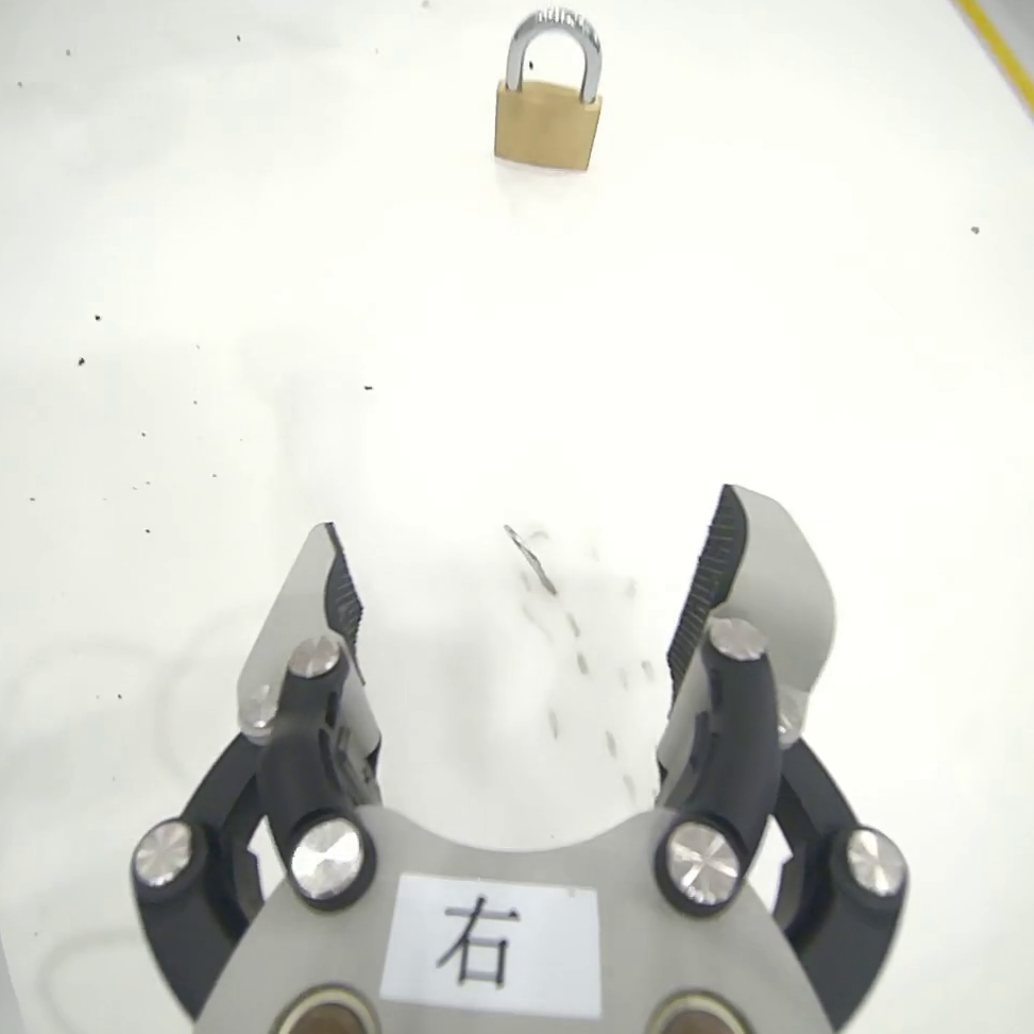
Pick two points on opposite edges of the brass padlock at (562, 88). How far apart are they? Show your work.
Real size ≈ 3.9 cm
Edges: (503, 81), (597, 93)
Size in pixels = sqrt((597 - 503)^2 + (93 - 81)^2) = 95 px
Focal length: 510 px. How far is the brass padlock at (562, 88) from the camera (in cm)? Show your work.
Depth = focal length * real size / size in pixels = 510 * 3.9 / 95 = 20.9 cm
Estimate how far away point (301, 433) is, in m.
0.199
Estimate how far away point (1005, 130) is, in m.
0.257
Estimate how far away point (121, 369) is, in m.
0.202
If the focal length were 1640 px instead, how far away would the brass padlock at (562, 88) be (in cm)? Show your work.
Depth = focal length * real size / size in pixels = 1640 * 3.9 / 95 = 67.3 cm
